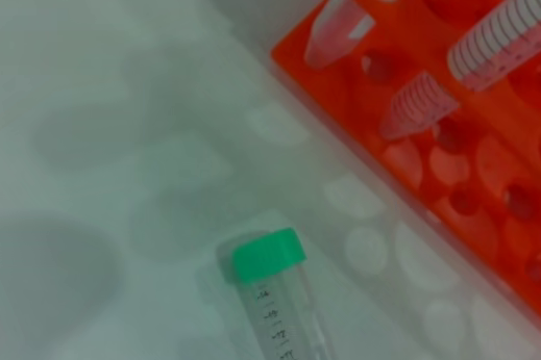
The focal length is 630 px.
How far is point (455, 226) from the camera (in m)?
0.220
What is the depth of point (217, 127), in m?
0.209
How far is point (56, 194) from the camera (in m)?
0.185
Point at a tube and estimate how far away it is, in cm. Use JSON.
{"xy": [290, 358], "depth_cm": 19.4}
